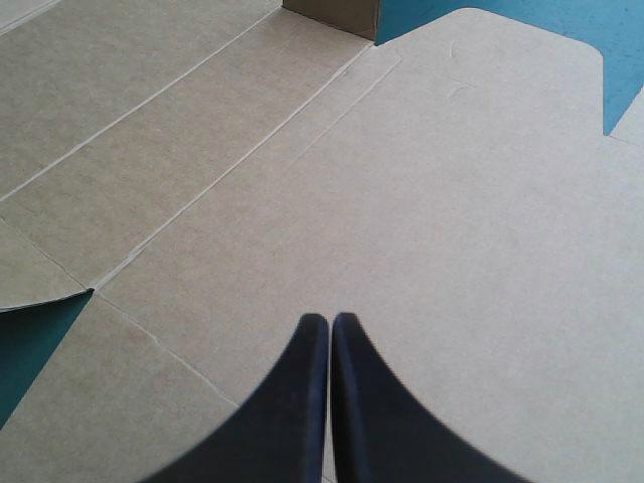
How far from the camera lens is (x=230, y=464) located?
0.062m

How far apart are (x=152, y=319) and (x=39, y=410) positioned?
0.062 meters

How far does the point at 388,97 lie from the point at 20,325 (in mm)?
268

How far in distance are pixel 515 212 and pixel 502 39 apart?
176 millimetres

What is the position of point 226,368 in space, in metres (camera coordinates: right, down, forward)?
(-0.045, 0.073, 0.241)

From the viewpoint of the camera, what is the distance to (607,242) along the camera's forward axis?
28.1 cm

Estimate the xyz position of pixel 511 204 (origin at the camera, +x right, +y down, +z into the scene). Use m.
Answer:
(0.114, -0.008, 0.298)

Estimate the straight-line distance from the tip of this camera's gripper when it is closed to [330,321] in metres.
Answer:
0.119

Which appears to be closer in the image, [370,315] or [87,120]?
[370,315]

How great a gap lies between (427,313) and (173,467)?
209mm

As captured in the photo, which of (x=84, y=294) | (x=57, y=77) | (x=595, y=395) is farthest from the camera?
(x=57, y=77)

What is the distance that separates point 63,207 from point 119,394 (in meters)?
0.128

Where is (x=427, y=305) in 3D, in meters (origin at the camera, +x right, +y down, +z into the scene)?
(0.056, 0.046, 0.259)

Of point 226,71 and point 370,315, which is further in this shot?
point 226,71

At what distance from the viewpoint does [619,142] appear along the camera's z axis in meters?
0.328

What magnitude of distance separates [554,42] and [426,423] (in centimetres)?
39.9

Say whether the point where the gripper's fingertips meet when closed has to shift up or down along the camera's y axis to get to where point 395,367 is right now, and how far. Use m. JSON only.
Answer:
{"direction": "down", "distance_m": 0.040}

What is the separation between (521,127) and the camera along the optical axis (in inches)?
13.30

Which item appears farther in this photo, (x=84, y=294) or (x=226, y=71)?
(x=226, y=71)

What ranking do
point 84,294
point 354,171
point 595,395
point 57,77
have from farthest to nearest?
point 57,77 > point 354,171 > point 84,294 > point 595,395

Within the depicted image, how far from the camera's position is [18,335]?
254 mm

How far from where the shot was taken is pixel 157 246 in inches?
11.22

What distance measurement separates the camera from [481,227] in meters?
0.289

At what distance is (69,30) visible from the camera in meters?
0.418

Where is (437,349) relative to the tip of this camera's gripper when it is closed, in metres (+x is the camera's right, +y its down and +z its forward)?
(0.056, 0.033, 0.122)

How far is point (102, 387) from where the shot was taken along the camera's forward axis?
9.34 inches

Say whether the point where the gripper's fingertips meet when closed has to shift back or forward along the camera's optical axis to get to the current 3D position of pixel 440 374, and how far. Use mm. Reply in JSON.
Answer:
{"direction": "forward", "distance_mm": 115}
